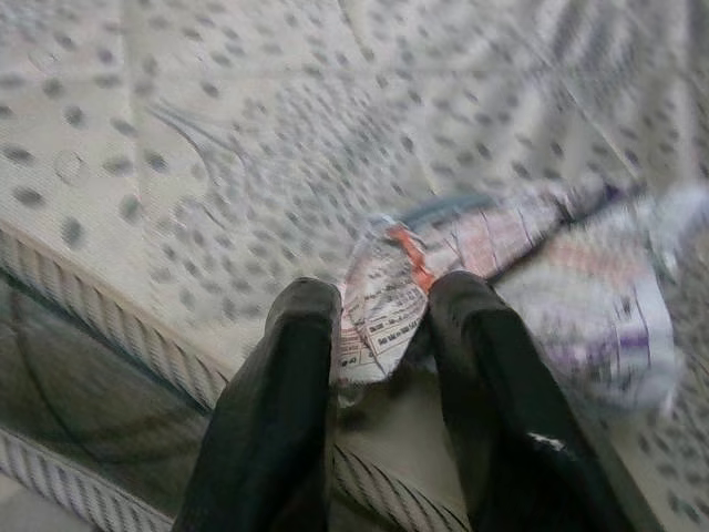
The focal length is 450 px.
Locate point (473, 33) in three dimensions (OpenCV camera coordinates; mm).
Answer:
(58, -111, 216)

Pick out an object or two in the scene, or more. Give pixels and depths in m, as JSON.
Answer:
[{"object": "crumpled printed wrapper", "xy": [476, 244], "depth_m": 0.131}]

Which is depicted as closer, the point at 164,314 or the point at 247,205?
the point at 164,314

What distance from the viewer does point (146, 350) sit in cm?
10.6

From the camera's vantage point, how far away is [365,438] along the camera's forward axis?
0.10 metres

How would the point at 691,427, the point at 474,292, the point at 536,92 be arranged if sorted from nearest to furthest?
the point at 474,292 < the point at 691,427 < the point at 536,92

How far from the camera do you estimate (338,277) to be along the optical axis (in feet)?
0.42

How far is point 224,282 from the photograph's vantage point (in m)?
0.12

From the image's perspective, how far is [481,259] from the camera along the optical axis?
12.7cm

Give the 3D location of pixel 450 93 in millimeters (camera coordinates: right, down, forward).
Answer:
(40, -71, 186)

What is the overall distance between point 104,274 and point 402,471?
0.286 feet

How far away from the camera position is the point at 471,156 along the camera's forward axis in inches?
6.59

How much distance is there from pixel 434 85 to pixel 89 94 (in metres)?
0.13

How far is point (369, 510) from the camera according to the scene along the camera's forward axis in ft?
0.32

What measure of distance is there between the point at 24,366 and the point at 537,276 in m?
0.13

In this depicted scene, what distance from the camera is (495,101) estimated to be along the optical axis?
0.625 feet

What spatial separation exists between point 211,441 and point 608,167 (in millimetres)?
183

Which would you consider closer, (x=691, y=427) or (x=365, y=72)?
(x=691, y=427)
